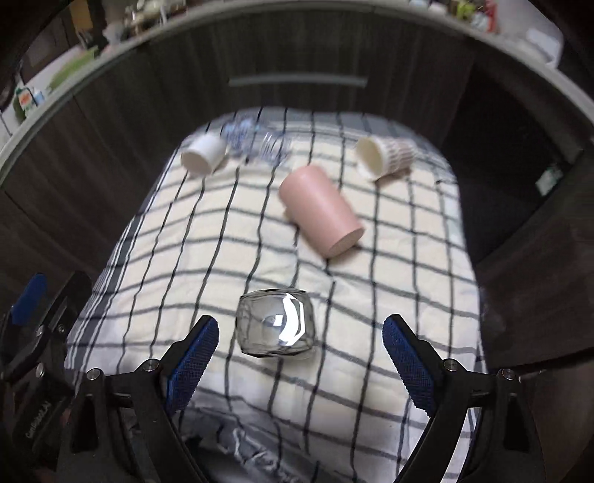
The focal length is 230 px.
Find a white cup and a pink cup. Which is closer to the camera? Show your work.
White cup: at (203, 156), depth ≈ 32.8 cm
Pink cup: at (330, 225), depth ≈ 25.7 cm
Comparison: 25.7 < 32.8
Closer: pink cup
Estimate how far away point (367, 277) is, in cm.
28.1
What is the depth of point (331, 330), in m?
0.25
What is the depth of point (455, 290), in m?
0.27
